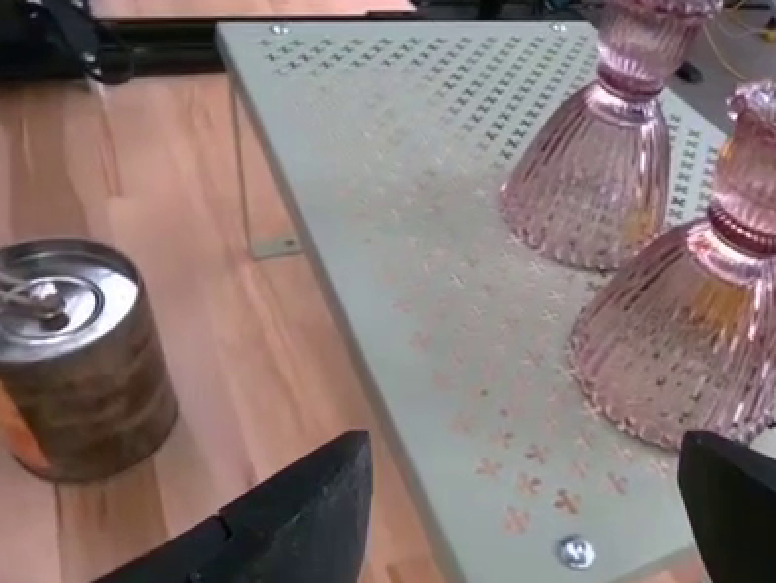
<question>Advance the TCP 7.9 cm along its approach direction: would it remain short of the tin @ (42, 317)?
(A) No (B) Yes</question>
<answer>(B)</answer>
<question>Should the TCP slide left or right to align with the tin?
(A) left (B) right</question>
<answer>(A)</answer>
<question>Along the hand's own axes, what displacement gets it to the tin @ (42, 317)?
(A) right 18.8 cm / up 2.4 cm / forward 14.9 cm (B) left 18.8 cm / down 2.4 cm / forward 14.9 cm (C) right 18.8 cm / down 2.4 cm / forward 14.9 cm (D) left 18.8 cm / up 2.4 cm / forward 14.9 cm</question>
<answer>(B)</answer>
